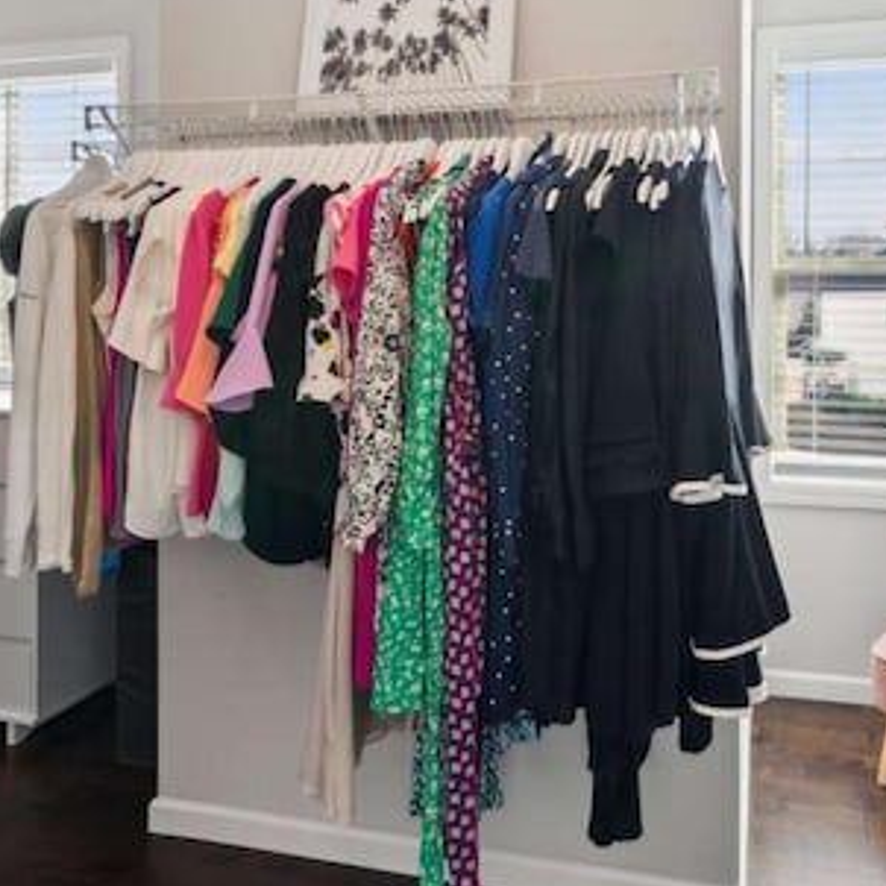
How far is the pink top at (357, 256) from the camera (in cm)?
175.3
